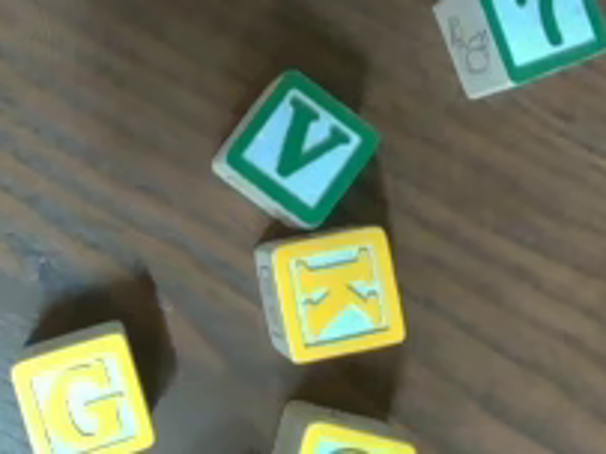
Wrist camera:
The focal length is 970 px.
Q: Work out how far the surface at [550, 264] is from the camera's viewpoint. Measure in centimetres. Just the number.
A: 29.5
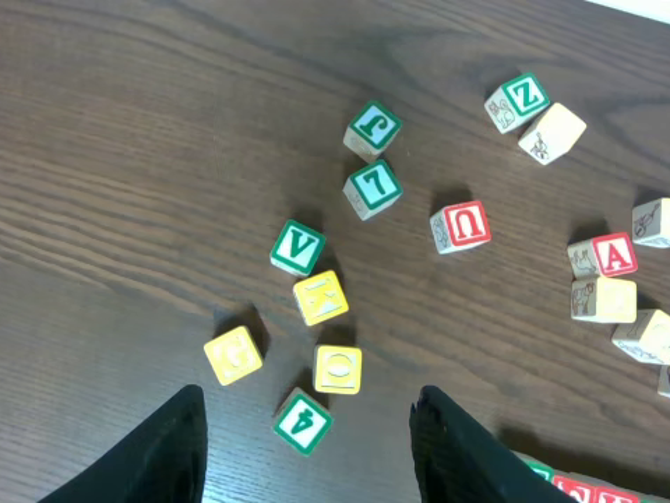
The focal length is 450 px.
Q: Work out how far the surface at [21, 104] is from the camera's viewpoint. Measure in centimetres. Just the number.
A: 33.5
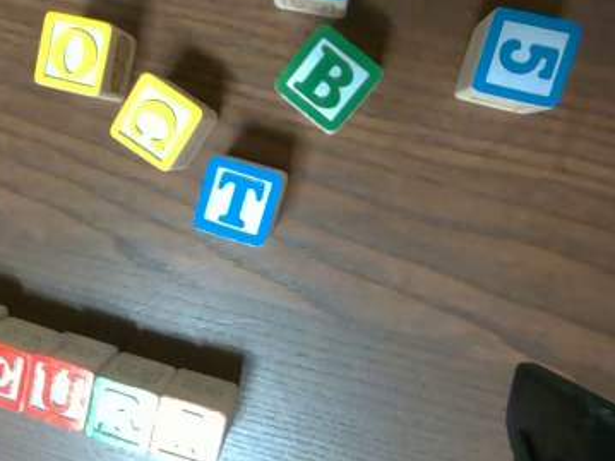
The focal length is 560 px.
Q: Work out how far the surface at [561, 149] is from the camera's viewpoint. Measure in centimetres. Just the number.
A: 24.0
